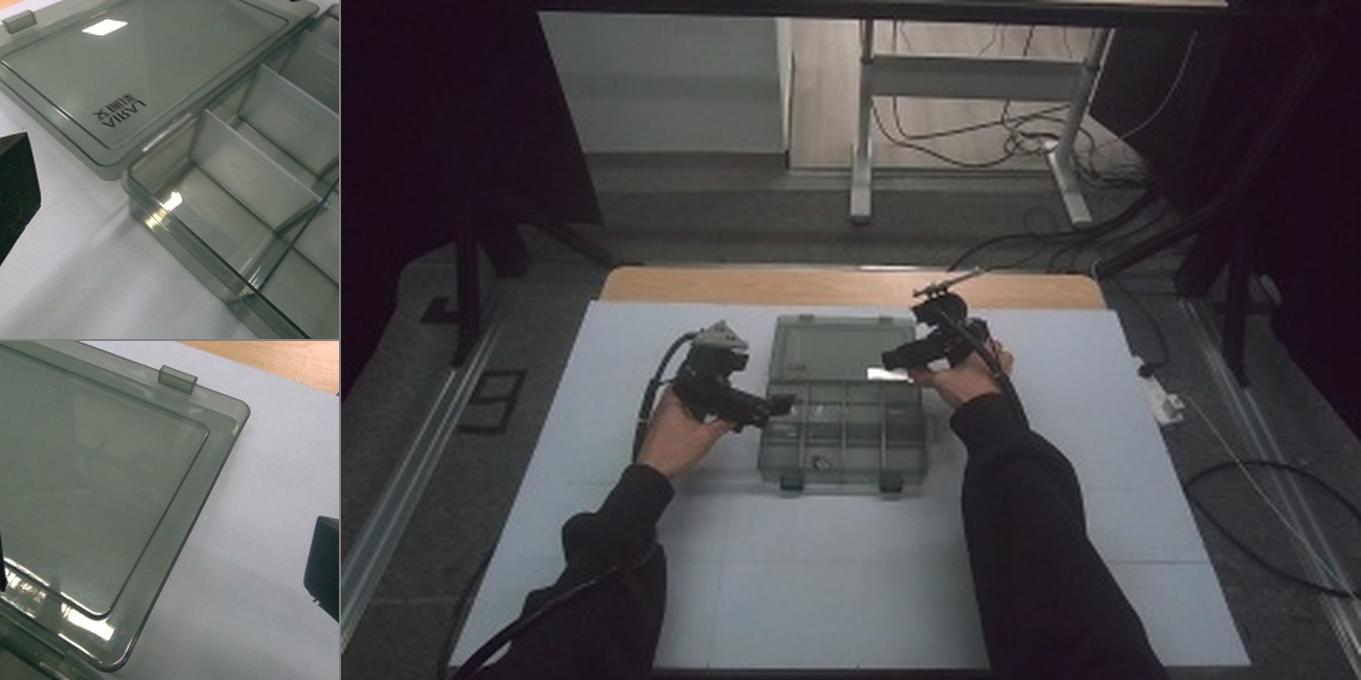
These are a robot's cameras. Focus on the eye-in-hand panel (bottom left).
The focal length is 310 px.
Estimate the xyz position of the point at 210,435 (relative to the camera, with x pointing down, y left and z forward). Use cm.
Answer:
(-3.9, -2.1, 16.5)

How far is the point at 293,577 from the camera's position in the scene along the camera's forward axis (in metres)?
0.145

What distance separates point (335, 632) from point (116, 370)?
0.170 metres

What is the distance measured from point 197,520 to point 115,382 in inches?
3.63

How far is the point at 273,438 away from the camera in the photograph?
167 mm

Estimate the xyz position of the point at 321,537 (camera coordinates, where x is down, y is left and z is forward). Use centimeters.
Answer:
(0.7, -4.1, 9.2)

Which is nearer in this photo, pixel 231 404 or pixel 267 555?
pixel 267 555

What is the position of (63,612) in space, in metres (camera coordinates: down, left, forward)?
(0.045, 0.047, 0.130)

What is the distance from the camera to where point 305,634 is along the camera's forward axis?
5.45 inches

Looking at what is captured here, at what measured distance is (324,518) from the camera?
0.302ft

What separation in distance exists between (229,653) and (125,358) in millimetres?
164

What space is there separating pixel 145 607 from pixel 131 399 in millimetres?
110

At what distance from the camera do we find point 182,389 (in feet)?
0.568

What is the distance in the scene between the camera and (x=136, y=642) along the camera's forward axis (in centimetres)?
13.2

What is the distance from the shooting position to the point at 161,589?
0.459 feet

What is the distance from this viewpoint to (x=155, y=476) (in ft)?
0.515

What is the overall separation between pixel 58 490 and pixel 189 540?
6.9cm

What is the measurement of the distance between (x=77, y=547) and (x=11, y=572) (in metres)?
0.032

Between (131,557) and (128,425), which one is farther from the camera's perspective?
(128,425)

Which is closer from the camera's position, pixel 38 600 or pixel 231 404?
pixel 38 600

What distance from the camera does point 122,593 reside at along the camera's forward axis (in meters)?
0.137
